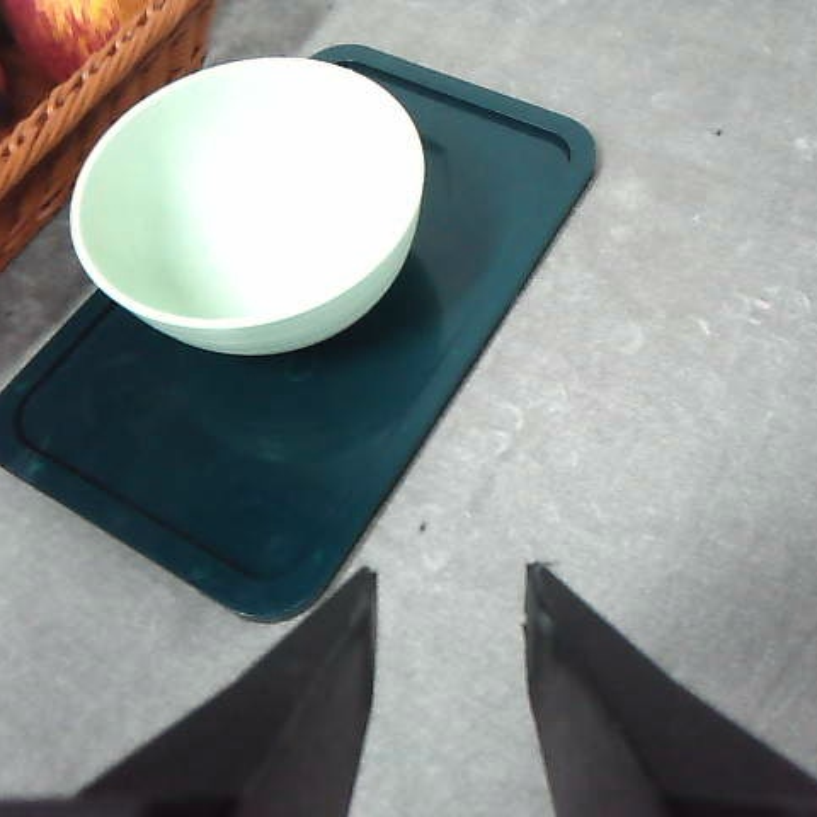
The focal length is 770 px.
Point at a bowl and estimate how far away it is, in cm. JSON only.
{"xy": [247, 205], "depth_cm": 34.3}
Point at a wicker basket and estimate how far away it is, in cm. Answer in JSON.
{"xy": [4, 182], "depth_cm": 30.5}
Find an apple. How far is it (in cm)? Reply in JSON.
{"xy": [57, 33], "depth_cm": 34.9}
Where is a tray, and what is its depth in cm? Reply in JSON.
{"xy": [242, 472], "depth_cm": 30.0}
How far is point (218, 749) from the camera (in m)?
0.074
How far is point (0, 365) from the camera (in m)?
0.335
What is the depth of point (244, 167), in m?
0.340
